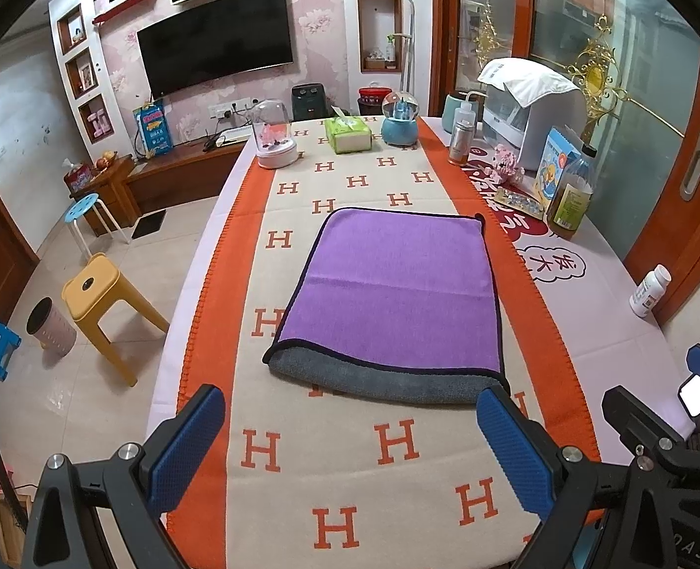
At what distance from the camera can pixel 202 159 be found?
5.847 ft

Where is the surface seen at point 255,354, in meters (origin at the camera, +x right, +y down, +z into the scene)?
(-0.121, 0.089, 0.370)

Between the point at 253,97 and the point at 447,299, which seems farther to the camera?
the point at 253,97

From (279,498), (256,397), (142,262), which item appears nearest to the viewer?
(279,498)

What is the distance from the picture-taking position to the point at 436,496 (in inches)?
9.75

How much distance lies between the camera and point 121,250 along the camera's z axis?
174.0 cm

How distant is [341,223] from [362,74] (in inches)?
71.63

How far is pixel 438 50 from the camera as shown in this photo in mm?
1229

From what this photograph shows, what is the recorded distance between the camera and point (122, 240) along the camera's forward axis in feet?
5.98

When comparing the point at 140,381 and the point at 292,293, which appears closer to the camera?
the point at 292,293

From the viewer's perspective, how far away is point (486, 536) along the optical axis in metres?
0.21

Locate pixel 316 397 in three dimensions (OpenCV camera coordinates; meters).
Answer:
(-0.039, 0.129, 0.331)

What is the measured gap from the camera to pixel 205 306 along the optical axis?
0.42 m

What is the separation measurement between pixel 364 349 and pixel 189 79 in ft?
7.57

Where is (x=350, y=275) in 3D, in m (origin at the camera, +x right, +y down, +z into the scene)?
(0.000, -0.013, 0.446)

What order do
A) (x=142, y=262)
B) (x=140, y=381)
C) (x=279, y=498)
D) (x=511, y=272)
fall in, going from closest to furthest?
(x=279, y=498)
(x=511, y=272)
(x=140, y=381)
(x=142, y=262)

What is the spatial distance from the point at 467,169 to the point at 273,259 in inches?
20.44

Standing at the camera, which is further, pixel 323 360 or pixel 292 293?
pixel 292 293

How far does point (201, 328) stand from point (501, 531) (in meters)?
0.46

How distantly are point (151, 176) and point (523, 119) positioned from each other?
2.29 metres

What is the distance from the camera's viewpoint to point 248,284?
0.45 meters

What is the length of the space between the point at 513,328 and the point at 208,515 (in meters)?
0.45

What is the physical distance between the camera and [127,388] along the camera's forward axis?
3.565ft
